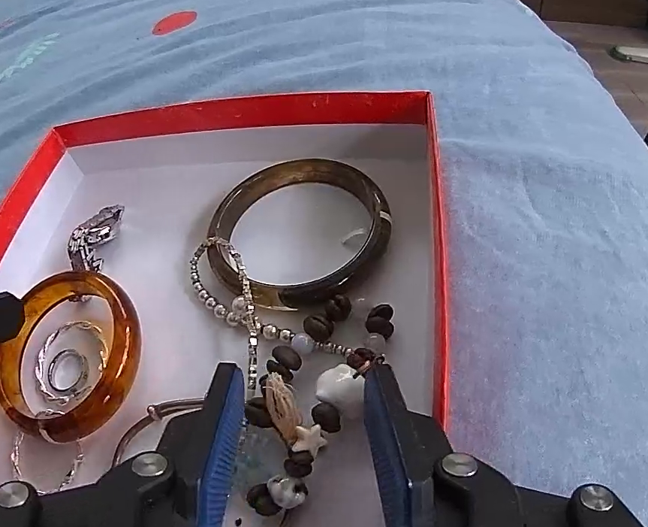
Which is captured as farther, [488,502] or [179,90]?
[179,90]

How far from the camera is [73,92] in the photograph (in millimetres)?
319

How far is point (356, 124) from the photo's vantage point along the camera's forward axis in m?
0.198

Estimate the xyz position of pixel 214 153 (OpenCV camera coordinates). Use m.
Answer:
(-0.054, -0.055, 0.222)

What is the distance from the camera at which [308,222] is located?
19.9cm

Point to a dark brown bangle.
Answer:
(301, 172)

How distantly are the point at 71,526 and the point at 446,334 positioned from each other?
3.90 inches

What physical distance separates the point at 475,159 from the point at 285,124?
9.1 centimetres

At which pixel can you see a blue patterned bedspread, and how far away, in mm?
[556,234], 180 mm

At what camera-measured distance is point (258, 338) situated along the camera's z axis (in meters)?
0.170

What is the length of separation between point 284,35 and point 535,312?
25.9cm

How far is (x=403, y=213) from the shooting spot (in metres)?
0.187

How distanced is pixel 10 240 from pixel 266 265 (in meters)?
0.136

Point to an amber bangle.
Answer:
[125, 325]

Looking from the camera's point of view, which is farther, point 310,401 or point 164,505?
point 310,401

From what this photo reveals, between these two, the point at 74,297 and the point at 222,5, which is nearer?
the point at 74,297

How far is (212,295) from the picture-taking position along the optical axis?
185mm

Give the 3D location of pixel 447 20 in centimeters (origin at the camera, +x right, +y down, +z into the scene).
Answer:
(9.5, -18.2, 30.8)

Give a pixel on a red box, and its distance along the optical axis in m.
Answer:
(245,104), 0.200 m

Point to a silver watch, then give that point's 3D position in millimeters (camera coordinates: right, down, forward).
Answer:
(94, 227), at (-112, -18, 208)

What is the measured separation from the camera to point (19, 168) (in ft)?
0.875

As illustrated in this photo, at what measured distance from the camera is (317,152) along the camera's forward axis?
209mm
